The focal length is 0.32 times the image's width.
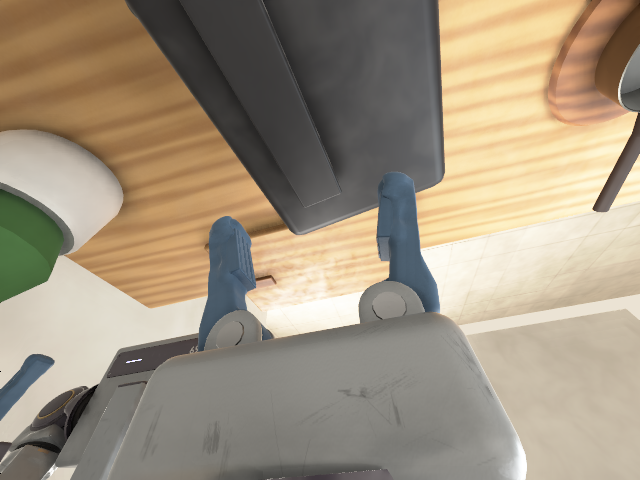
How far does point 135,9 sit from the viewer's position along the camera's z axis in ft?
0.536

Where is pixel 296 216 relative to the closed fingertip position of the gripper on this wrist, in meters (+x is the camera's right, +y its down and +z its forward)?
(-0.025, -0.015, 0.175)

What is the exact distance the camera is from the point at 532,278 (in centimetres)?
244.3

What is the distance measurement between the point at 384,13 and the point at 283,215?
21.2 cm

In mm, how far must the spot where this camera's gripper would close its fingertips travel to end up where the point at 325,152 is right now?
127

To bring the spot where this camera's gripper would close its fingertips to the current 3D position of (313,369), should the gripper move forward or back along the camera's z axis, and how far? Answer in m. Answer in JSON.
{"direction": "back", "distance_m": 0.078}

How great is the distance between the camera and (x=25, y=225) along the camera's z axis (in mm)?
303

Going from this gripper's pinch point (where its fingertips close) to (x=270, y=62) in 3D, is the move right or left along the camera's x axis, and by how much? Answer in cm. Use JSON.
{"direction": "left", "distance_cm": 3.2}

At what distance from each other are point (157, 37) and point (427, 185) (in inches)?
11.52

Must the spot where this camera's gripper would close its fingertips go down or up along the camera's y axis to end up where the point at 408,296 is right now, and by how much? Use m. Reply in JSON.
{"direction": "down", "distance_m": 0.032}

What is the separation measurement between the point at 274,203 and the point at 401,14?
0.207 metres

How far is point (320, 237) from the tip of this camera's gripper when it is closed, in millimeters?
434

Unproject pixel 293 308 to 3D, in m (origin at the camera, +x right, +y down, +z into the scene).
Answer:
(-0.301, 0.778, 2.550)

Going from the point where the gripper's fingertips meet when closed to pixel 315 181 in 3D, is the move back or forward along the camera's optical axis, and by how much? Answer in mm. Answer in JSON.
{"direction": "forward", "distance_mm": 123}

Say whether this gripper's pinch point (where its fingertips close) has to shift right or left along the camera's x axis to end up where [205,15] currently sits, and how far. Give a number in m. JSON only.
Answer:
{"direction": "left", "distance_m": 0.072}

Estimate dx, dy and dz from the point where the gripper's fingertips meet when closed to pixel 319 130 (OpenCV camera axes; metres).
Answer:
(0.005, -0.094, 0.103)

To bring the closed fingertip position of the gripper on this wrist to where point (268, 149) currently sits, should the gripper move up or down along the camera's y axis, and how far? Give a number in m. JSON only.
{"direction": "up", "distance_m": 0.079}

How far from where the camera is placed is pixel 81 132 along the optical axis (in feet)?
1.253

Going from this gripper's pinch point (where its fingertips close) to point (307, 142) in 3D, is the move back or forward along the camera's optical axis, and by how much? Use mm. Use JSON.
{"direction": "forward", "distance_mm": 94}

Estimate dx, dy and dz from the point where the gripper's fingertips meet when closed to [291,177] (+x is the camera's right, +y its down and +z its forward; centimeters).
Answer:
(-2.4, -5.1, 11.8)
